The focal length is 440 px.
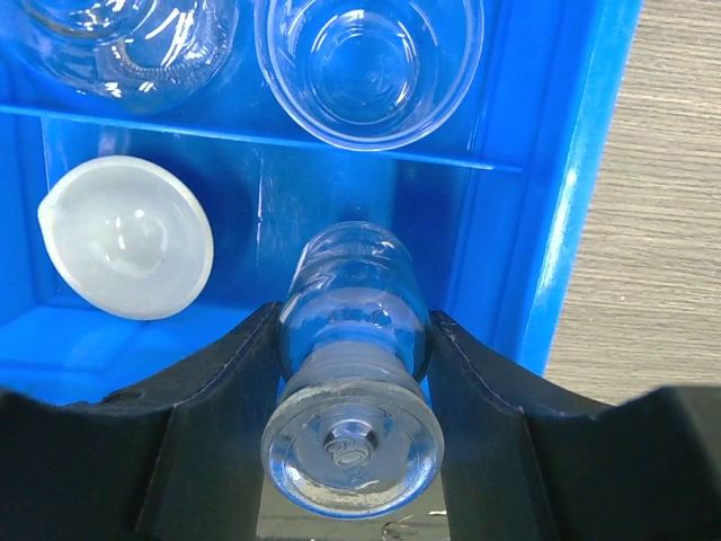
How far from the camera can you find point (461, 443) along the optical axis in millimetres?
100

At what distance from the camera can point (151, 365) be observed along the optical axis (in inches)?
6.14

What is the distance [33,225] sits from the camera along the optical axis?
6.88 inches

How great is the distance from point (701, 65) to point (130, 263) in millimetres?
251

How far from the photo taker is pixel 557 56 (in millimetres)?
120

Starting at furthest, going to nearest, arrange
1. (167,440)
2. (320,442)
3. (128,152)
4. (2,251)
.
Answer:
(128,152) > (2,251) > (320,442) > (167,440)

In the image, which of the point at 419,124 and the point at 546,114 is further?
the point at 419,124

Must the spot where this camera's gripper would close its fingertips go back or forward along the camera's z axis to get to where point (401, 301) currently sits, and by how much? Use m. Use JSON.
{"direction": "back", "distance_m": 0.027}

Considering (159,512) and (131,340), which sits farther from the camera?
(131,340)

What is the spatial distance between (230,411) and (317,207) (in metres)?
0.119

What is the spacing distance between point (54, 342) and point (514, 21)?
0.666 feet

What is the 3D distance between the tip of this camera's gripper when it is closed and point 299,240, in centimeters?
6.3

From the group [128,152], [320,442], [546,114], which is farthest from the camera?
[128,152]

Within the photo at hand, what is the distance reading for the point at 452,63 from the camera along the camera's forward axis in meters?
0.170

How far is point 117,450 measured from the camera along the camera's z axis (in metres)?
0.050

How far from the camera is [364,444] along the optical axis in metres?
0.088

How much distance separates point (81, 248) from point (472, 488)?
16.3 centimetres

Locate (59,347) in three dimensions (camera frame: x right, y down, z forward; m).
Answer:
(-0.109, 0.028, 0.158)

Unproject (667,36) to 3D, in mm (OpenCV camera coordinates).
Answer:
(127, -97, 181)

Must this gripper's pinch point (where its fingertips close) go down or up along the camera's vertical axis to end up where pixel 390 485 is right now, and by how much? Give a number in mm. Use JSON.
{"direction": "down", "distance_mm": 29}

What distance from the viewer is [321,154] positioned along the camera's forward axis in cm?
18.8

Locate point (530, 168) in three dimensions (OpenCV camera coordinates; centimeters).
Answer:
(5.0, -3.0, 13.0)

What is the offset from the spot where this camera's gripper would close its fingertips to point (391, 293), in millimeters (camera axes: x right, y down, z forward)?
(11, -11, -27)

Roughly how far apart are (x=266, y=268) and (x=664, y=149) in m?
0.187

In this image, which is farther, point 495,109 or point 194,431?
point 495,109

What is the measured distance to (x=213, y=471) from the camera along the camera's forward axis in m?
0.081
